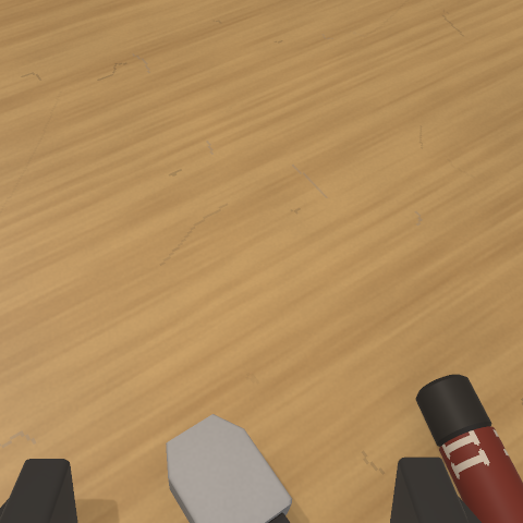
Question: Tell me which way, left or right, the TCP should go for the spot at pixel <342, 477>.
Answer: Right.

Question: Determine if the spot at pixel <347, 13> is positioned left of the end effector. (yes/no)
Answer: No.

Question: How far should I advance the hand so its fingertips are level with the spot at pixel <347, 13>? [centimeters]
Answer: 14.0 cm.

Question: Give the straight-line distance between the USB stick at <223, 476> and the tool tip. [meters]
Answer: 0.004 m.

